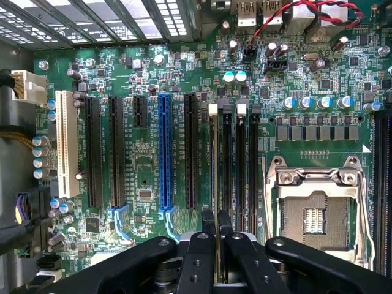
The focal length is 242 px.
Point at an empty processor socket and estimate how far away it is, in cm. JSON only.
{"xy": [315, 215], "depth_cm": 18.5}
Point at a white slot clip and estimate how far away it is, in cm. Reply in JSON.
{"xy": [213, 109], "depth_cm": 17.4}
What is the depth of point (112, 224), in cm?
20.3
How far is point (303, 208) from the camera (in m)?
0.19
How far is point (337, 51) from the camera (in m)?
0.18
